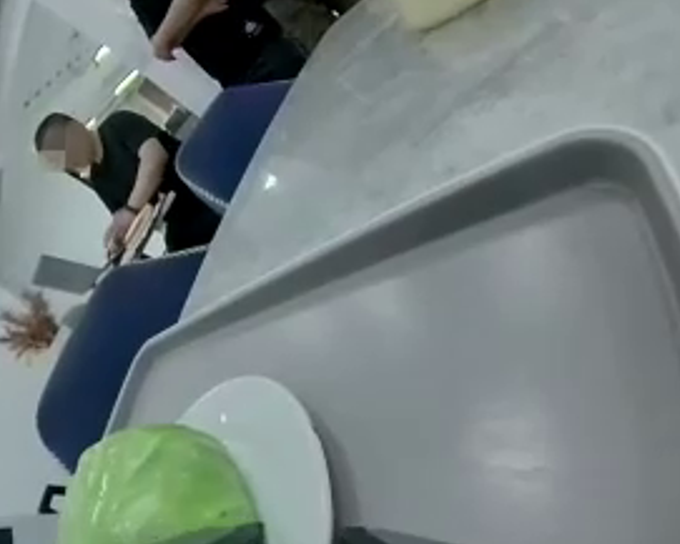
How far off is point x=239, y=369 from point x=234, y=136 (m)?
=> 0.574 m
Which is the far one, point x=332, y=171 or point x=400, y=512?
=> Point x=332, y=171
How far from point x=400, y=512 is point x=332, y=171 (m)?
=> 0.292 m
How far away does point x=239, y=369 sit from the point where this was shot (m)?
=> 0.240 m
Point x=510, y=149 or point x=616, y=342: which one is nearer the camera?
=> Point x=616, y=342
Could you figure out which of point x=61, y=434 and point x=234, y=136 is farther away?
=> Point x=234, y=136
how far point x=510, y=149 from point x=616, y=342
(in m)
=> 0.131 m
